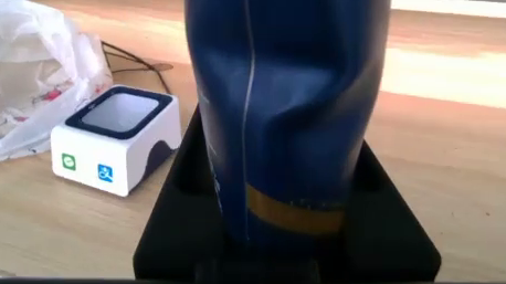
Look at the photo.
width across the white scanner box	13cm
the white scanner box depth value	34cm
